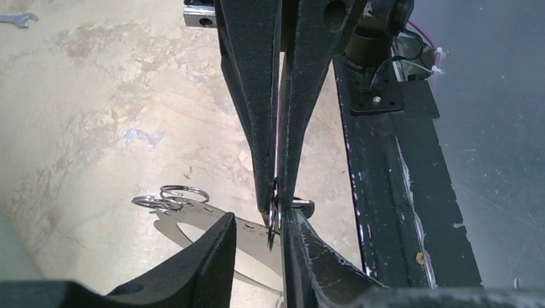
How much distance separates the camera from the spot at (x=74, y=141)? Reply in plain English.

The distance between the lens and the spot at (x=74, y=141) is 48.8 centimeters.

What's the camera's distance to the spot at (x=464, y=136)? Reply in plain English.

The spot at (x=464, y=136) sits 43.5 centimeters from the camera.

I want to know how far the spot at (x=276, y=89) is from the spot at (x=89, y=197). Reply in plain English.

distance from the spot at (x=276, y=89) to the spot at (x=89, y=197) is roughly 39.1 centimeters

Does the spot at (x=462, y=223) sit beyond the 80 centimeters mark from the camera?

No

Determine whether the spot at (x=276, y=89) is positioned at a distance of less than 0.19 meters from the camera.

Yes

